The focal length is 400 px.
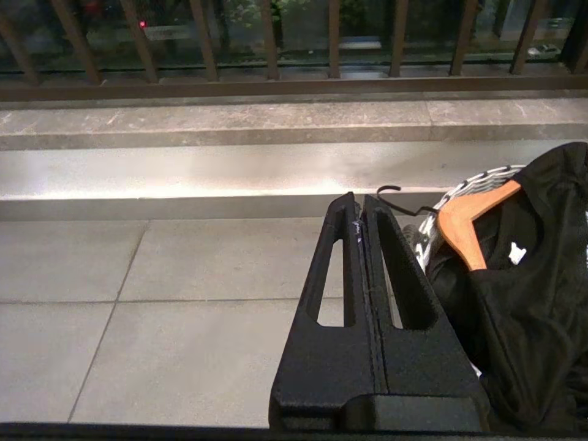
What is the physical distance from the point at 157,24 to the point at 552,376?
860 millimetres

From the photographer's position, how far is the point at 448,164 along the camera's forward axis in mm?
879

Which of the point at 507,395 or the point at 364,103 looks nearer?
the point at 507,395

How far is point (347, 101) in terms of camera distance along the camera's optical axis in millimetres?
843

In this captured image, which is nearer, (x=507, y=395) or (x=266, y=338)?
(x=507, y=395)

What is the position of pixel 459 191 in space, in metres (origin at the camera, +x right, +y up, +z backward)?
(0.241, 0.043, -0.561)

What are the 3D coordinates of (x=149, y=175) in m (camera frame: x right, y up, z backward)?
(-0.335, 0.105, -0.954)

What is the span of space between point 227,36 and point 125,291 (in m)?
0.58

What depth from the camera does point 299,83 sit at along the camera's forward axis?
82.9 centimetres

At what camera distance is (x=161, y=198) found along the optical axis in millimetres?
986

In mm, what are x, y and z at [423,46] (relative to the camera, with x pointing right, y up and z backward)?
(267, 357, -797)

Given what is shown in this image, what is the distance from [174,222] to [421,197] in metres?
0.61

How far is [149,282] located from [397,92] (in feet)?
2.24

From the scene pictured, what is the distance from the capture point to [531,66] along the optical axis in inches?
31.73

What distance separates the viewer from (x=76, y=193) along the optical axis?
1.00 metres

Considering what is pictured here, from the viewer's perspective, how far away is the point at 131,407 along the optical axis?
28.66 inches

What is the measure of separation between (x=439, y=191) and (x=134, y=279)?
0.73 meters

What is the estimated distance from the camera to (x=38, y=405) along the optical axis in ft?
2.44

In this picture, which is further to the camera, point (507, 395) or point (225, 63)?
point (225, 63)

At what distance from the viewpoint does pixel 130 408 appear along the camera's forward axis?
28.61 inches
